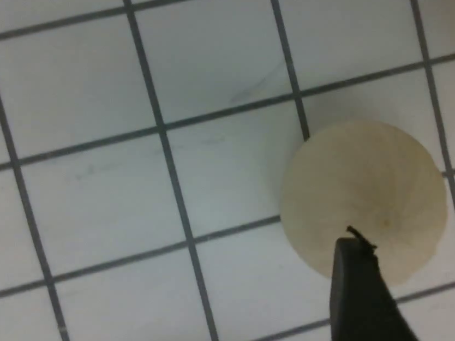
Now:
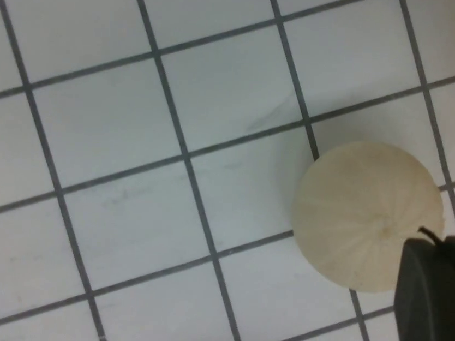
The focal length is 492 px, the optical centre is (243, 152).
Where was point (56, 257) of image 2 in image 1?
[10, 237]
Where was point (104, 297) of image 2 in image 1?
[65, 284]
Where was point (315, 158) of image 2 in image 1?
[305, 138]
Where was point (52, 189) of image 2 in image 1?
[7, 159]
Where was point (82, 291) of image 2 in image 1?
[40, 277]
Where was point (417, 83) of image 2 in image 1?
[419, 58]
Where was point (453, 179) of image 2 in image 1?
[454, 165]
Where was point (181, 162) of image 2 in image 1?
[156, 135]
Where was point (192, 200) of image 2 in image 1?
[167, 178]
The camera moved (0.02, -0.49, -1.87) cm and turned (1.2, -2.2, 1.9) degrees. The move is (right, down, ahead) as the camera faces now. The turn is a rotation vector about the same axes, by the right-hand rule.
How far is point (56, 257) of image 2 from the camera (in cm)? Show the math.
Same point in image 1: (10, 237)
Lens distortion: small
With the camera's turn undone = (10, 237) rotated by (-1.2, 2.2, -1.9) degrees = (35, 253)
Parallax in x = 35 - 56 = -21 px
Pixels from centre = 35 - 243 = -208 px
Depth = (focal length × move right - pixels from centre × move ahead) / parallax = (492 × 0.02 - (-208) × (-1.87)) / (-21) = (9.84 - 388.96) / (-21) = -379.12 / (-21) = 18.1 cm
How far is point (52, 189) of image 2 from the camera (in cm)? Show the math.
Same point in image 1: (7, 159)
Lens distortion: small
With the camera's turn undone = (7, 159) rotated by (-1.2, 2.2, -1.9) degrees = (30, 176)
Parallax in x = 30 - 52 = -22 px
Pixels from centre = 30 - 243 = -213 px
Depth = (focal length × move right - pixels from centre × move ahead) / parallax = (492 × 0.02 - (-213) × (-1.87)) / (-22) = (9.84 - 398.31) / (-22) = -388.47 / (-22) = 17.7 cm
